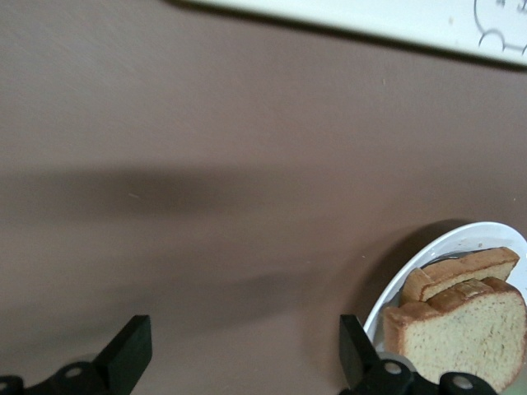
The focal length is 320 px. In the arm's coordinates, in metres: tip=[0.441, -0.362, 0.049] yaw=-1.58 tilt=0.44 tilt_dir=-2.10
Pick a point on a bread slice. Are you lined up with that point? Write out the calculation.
Bread slice: pixel (469, 329)
Where the gripper would land: (218, 270)
Gap right in the picture ≈ 0.185 m
Gap up in the picture ≈ -0.066 m
Picture right, in the arm's axes = (cos(yaw), sin(yaw)) = (cos(-1.58), sin(-1.58)) = (-0.009, -1.000)
Picture up, in the arm's axes = (-sin(yaw), cos(yaw)) = (1.000, -0.009)
Move = gap right × picture right + gap up × picture up = 0.185 × (-0.009, -1.000) + (-0.066) × (1.000, -0.009) = (-0.068, -0.184) m
Target = tip + move = (0.441, -0.362) + (-0.068, -0.184) = (0.373, -0.546) m
Distance to move = √((-0.068)² + (-0.184)²) = 0.196 m
Lined up (within 0.02 m)? 0.196 ≥ 0.02, so no
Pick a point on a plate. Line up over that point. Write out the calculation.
Plate: pixel (480, 234)
Where the gripper would land: (218, 270)
Gap right in the picture ≈ 0.214 m
Gap up in the picture ≈ 0.001 m
Picture right, in the arm's axes = (cos(yaw), sin(yaw)) = (cos(-1.58), sin(-1.58)) = (-0.009, -1.000)
Picture up, in the arm's axes = (-sin(yaw), cos(yaw)) = (1.000, -0.009)
Move = gap right × picture right + gap up × picture up = 0.214 × (-0.009, -1.000) + 0.001 × (1.000, -0.009) = (-0.001, -0.214) m
Target = tip + move = (0.441, -0.362) + (-0.001, -0.214) = (0.440, -0.576) m
Distance to move = √((-0.001)² + (-0.214)²) = 0.214 m
Lined up to begin with (within 0.02 m)? 0.214 ≥ 0.02, so no
